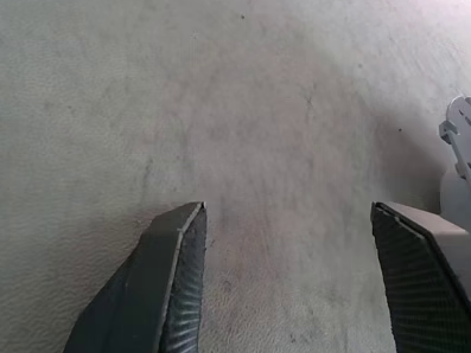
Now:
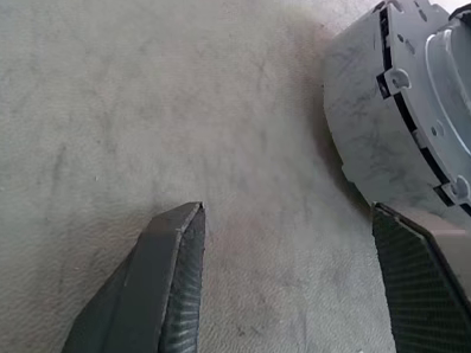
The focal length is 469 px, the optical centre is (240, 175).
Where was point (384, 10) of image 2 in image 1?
moved
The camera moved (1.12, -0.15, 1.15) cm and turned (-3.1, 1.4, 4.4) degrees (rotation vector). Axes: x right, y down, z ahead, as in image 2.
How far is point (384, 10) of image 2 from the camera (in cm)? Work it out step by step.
Same point in image 1: it moved, so can't triangulate
Depth ≈ 14.9 cm
